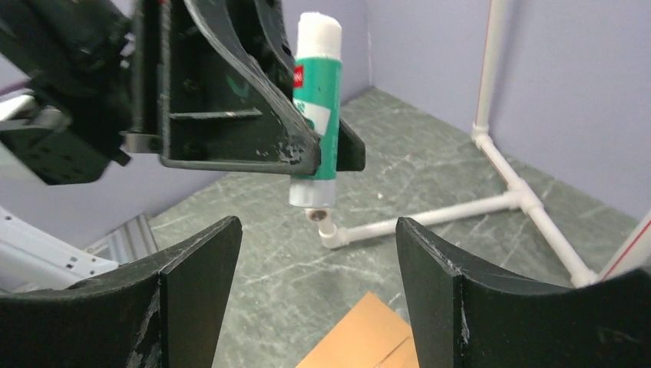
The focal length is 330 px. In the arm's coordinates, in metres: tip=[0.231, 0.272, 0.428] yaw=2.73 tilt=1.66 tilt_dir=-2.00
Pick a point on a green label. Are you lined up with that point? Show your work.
Green label: pixel (317, 73)
Where the gripper would land if lowered straight down: (318, 224)
Error right in the image ~ 0.012 m
Error up in the image ~ 0.026 m
Image right, in the arm's axes = (cos(yaw), sin(yaw)) = (cos(2.73), sin(2.73)) = (-0.916, 0.400)
Image up, in the arm's axes = (-sin(yaw), cos(yaw)) = (-0.400, -0.916)
Move = error right * image right + error up * image up = 0.012 * (-0.916, 0.400) + 0.026 * (-0.400, -0.916) = (-0.021, -0.019) m
Target = tip + move = (0.231, 0.272) + (-0.021, -0.019) = (0.210, 0.253) m
Distance to move = sqrt((-0.021)**2 + (-0.019)**2) = 0.028 m
Lined up (within 0.02 m)? 0.028 >= 0.02, so no
